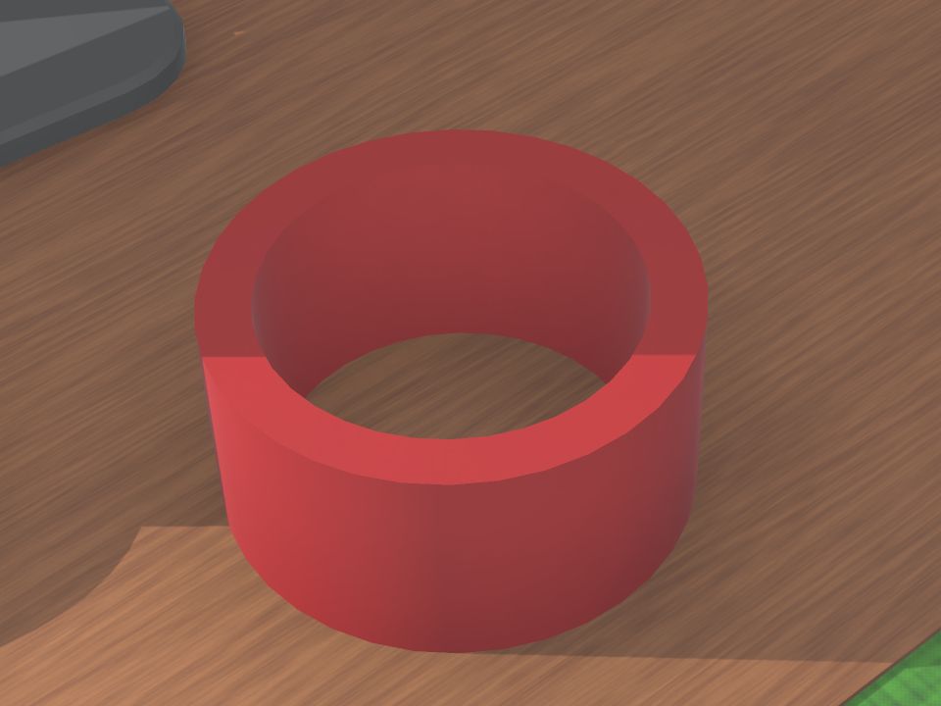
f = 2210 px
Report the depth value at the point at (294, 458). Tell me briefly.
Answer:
Its depth is about 39.4 centimetres.
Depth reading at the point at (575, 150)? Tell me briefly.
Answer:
The camera is 44.9 centimetres from the point at (575, 150).
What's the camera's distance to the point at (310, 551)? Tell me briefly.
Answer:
41.1 centimetres, roughly.
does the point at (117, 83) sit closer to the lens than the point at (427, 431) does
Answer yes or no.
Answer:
No
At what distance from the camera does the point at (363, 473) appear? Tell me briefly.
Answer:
The point at (363, 473) sits about 38.8 centimetres away.
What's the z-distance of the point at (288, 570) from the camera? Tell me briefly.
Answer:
Estimated at 42.1 centimetres.
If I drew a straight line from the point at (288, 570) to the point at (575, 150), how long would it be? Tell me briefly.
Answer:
It's about 10.3 centimetres.
